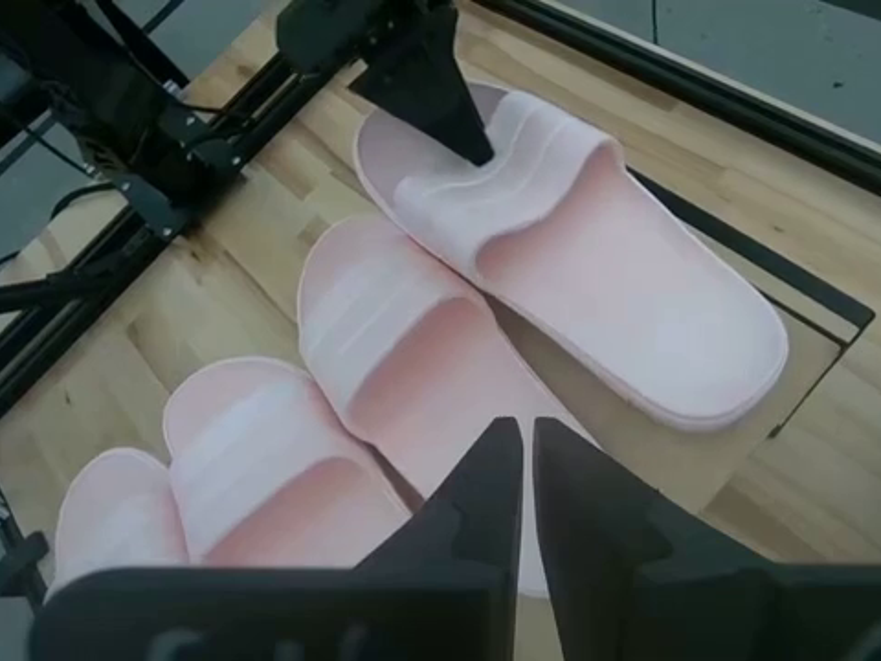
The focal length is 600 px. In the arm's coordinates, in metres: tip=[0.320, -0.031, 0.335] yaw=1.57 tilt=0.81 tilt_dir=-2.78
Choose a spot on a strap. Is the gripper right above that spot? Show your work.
Strap: pixel (467, 204)
Going straight down, the gripper lands at: (670, 539)
Error right in the image ≈ -0.075 m
Error up in the image ≈ 0.162 m
Image right, in the arm's axes = (cos(yaw), sin(yaw)) = (cos(1.57), sin(1.57)) = (0.001, 1.000)
Image up, in the arm's axes = (-sin(yaw), cos(yaw)) = (-1.000, 0.001)
Move = error right * image right + error up * image up = -0.075 * (0.001, 1.000) + 0.162 * (-1.000, 0.001) = (-0.162, -0.075) m
New position = tip + move = (0.320, -0.031) + (-0.162, -0.075) = (0.158, -0.106) m
Distance to move = sqrt((-0.162)^2 + (-0.075)^2) = 0.179 m
Lined up (within 0.02 m)? 0.179 >= 0.02, so no
